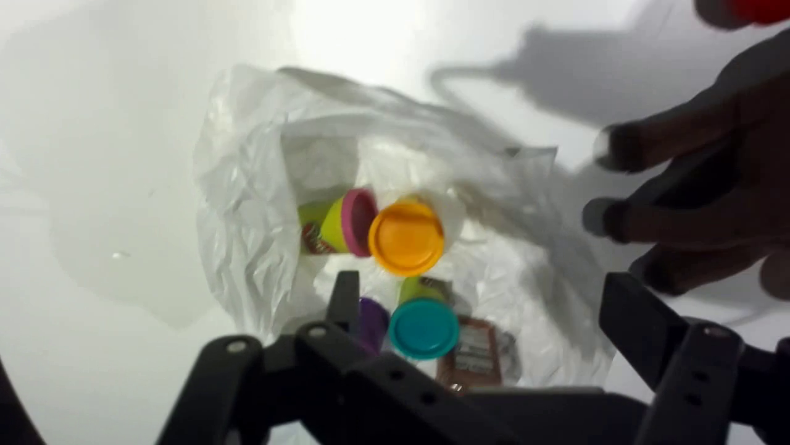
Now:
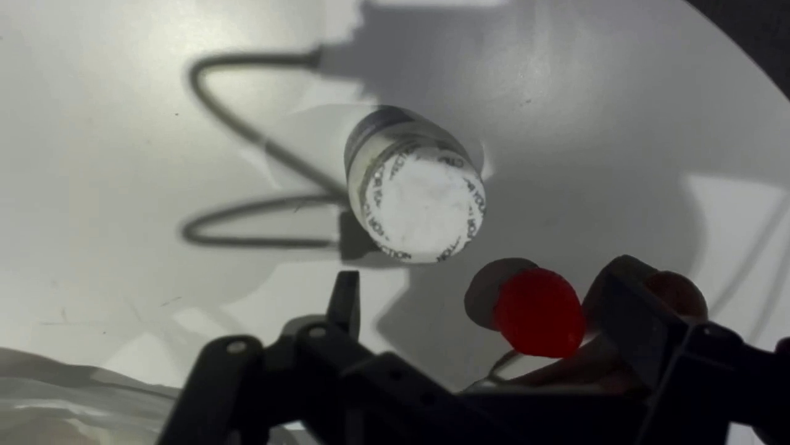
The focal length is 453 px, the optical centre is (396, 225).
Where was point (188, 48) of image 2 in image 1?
out of view
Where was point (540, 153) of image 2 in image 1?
out of view
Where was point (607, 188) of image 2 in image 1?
out of view
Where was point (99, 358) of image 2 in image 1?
[390, 85]
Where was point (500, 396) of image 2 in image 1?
on the gripper
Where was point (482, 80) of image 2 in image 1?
out of view
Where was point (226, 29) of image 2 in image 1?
out of view
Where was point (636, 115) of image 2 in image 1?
out of view
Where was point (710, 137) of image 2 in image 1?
out of view
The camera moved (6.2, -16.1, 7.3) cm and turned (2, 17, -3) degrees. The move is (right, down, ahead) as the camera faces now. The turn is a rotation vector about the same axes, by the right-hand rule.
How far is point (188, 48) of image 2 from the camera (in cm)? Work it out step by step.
In image 1: out of view, so can't triangulate
Estimated depth ≈ 19.2 cm
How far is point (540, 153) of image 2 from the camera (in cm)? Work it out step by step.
In image 1: out of view, so can't triangulate
Estimated depth ≈ 23.0 cm
